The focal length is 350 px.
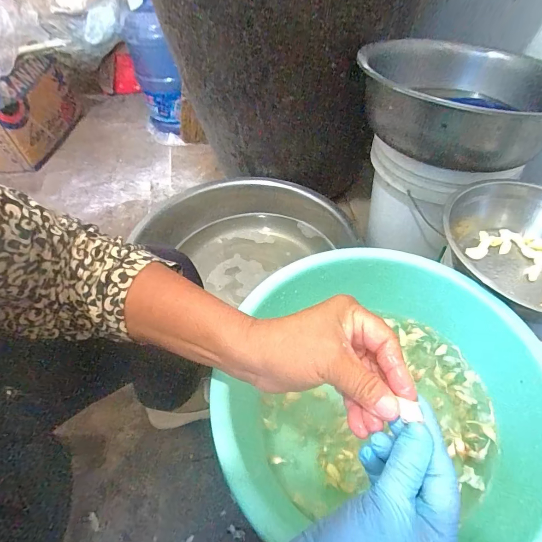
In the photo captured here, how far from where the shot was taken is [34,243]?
28.7cm

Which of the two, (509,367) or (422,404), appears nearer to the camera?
(422,404)

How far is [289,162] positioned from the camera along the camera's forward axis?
3.100 feet

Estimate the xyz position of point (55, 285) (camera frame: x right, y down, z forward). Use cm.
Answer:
(-17.4, 1.3, 30.5)

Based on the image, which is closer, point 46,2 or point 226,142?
point 226,142

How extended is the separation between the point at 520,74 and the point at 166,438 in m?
1.07

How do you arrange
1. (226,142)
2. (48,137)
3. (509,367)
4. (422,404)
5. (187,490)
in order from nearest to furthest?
(422,404) → (509,367) → (187,490) → (226,142) → (48,137)

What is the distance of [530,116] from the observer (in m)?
0.47

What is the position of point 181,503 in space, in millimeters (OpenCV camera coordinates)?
(-160, 430, 640)

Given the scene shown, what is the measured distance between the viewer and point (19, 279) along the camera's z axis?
28.5cm

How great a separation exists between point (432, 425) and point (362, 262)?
0.26 metres

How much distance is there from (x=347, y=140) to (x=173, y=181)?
0.72 metres

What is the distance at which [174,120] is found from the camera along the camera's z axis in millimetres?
1423

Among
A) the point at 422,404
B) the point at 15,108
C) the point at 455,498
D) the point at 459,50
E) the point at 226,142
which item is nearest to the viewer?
the point at 455,498

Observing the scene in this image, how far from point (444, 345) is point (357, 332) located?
26.3 cm

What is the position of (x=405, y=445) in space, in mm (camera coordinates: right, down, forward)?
(83, 107, 200)

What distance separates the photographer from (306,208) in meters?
1.00

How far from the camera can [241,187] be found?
1.04 meters

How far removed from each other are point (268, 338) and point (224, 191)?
2.977 feet

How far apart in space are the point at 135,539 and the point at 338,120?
3.008 feet

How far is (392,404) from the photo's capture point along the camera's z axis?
21.6cm

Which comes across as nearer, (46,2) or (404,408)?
(404,408)

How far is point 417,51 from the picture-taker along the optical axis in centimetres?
77.5
